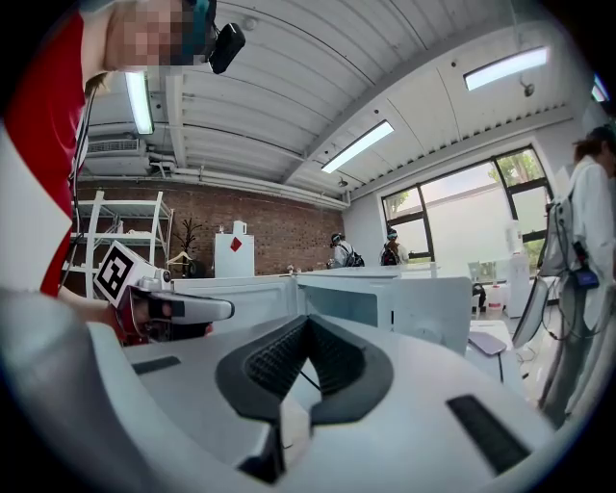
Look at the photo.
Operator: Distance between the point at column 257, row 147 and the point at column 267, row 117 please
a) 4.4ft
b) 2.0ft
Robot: b
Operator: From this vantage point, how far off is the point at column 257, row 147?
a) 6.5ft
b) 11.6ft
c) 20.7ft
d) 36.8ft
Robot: a
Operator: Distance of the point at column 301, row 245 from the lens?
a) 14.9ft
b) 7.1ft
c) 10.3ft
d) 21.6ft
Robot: c
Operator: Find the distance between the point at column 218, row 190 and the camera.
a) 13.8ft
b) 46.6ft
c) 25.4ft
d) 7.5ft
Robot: d
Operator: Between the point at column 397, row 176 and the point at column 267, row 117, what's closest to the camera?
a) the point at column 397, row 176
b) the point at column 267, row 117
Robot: b
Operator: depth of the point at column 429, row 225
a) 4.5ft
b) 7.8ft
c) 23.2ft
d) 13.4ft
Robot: b
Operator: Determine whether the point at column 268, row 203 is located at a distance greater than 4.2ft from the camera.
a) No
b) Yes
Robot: b
